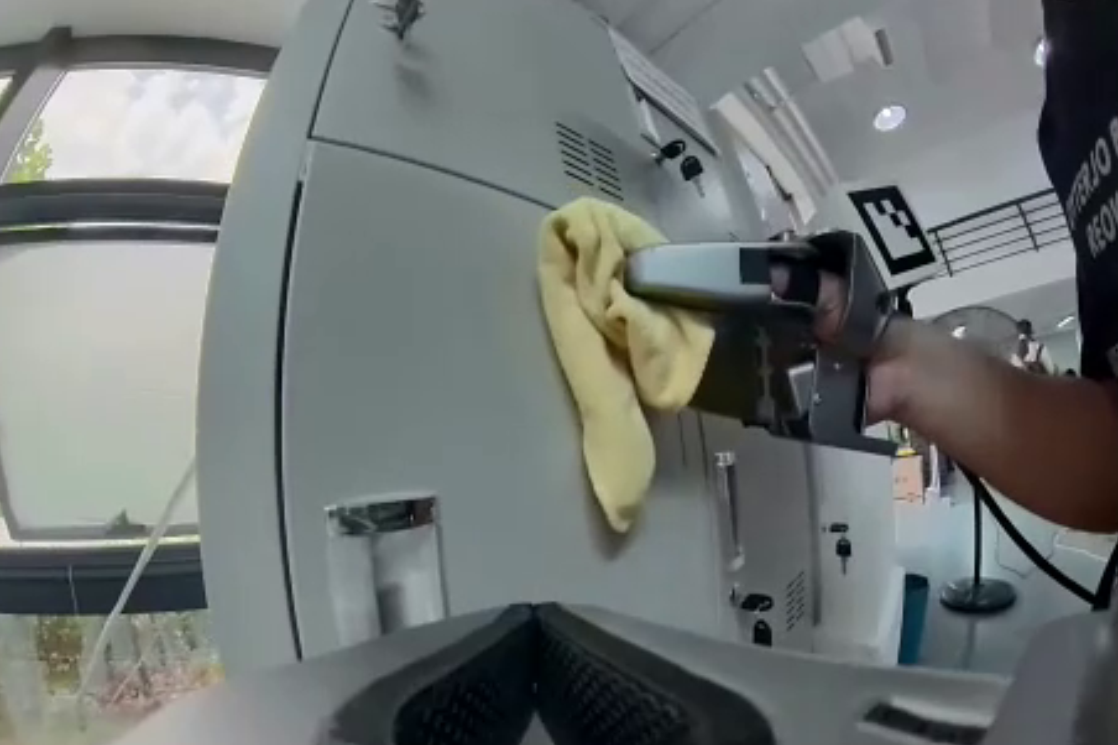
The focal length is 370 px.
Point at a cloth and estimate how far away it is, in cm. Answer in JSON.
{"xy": [624, 347], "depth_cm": 20.1}
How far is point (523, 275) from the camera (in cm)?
20.9
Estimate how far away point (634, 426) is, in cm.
20.4
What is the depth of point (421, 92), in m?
0.192
